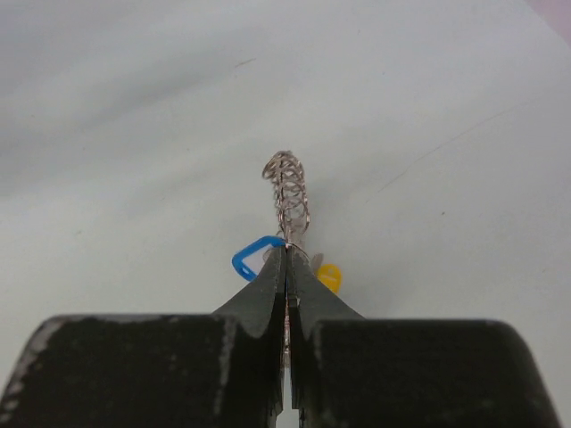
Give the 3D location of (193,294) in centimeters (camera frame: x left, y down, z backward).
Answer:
(8.2, 6.7, -29.6)

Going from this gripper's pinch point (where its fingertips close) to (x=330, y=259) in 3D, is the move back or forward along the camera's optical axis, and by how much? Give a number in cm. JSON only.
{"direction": "forward", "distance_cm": 16.7}

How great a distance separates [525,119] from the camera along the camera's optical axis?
0.389m

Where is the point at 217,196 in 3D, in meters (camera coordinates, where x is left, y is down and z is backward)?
(0.068, -0.018, -0.328)

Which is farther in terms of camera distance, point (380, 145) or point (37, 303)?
point (380, 145)

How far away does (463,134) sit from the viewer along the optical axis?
0.376 meters

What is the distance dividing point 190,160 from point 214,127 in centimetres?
4.3

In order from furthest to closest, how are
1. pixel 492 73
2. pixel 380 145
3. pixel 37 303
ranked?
pixel 492 73 > pixel 380 145 > pixel 37 303

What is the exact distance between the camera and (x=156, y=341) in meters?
0.033

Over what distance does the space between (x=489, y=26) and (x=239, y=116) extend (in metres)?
0.342

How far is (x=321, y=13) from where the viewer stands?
42.1 centimetres

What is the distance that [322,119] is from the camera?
1.208ft

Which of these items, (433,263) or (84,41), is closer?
(433,263)

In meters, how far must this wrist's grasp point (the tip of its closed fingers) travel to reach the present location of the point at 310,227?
0.177

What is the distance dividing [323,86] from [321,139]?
68 mm

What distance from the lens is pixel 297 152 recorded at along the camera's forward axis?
35.2 centimetres

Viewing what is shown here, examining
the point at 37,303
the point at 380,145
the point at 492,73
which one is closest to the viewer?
the point at 37,303

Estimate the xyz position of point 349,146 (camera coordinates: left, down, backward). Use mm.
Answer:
(-61, -72, -359)

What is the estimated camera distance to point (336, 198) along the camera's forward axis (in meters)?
0.338

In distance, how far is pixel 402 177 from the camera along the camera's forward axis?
351mm

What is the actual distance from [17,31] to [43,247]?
0.835 feet

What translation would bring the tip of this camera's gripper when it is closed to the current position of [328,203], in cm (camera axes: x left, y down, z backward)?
(-3.9, -2.9, -18.5)

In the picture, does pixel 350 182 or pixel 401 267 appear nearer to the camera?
pixel 401 267

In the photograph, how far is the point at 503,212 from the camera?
0.346 meters

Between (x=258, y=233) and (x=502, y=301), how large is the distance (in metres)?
0.231

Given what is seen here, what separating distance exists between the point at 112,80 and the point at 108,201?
0.457ft

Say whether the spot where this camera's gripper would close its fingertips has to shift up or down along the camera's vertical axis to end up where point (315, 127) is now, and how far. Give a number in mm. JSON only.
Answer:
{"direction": "up", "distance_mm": 109}
